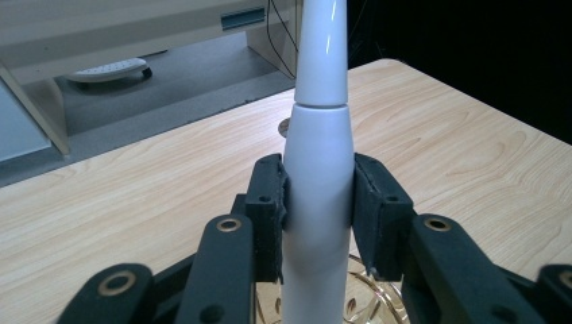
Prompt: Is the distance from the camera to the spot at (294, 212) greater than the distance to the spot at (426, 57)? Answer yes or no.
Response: No

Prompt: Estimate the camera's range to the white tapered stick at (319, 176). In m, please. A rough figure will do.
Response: 0.09m

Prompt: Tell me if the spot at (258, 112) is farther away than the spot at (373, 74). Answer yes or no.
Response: No

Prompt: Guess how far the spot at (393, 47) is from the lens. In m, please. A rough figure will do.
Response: 1.33m

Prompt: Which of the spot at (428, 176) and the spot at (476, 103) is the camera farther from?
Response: The spot at (476, 103)

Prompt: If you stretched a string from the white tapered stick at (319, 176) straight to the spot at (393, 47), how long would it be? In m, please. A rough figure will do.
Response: 1.44m

